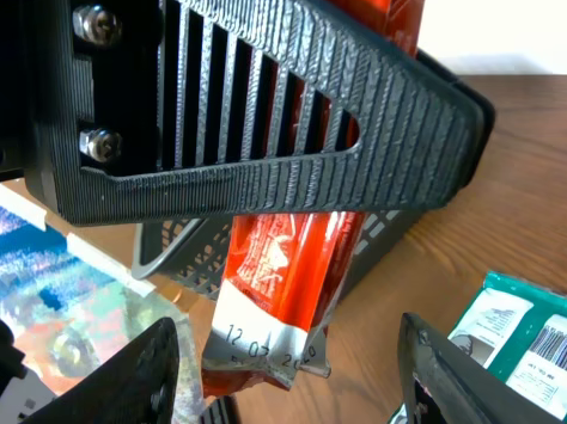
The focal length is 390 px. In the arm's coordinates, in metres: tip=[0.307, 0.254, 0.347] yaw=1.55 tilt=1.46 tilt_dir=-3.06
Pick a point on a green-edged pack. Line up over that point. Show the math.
Green-edged pack: pixel (536, 335)
Spot straight below the gripper: (280, 349)
Error right in the picture ~ 0.027 m
Error up in the picture ~ 0.189 m
Picture right, in the arm's axes = (cos(yaw), sin(yaw)) = (cos(1.55), sin(1.55)) = (0.021, 1.000)
Picture up, in the arm's axes = (-sin(yaw), cos(yaw)) = (-1.000, 0.021)
Move = error right * picture right + error up * picture up = 0.027 * (0.021, 1.000) + 0.189 * (-1.000, 0.021) = (-0.188, 0.031) m
Goal = tip + move = (0.307, 0.254) + (-0.188, 0.031) = (0.119, 0.285) m
Distance to move = sqrt((-0.188)**2 + 0.031**2) = 0.191 m
Lined up already (within 0.02 m)? 0.191 >= 0.02, so no
